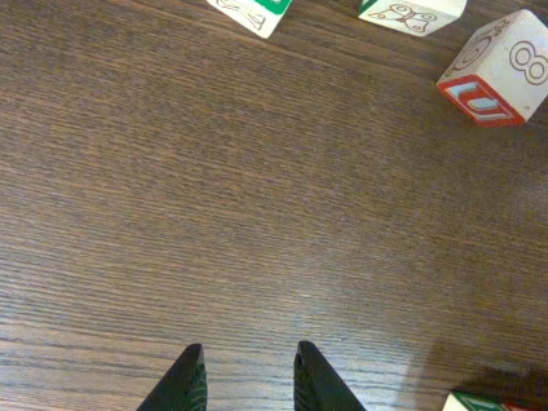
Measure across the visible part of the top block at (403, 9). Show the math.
Physical span: about 3.9 cm
Opposite edges: (359, 9), (463, 9)
Span in pixels = 463 - 359 = 104 px
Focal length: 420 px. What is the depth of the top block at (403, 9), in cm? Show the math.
Distance from the camera = focal length * physical span / span in pixels = 420 * 3.9 / 104 = 15.8 cm
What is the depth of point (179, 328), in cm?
19.0
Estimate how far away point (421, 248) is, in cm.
19.9
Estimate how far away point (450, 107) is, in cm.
19.0
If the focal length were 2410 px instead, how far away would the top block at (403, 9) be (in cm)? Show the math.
Distance from the camera = focal length * physical span / span in pixels = 2410 * 3.9 / 104 = 90.4 cm
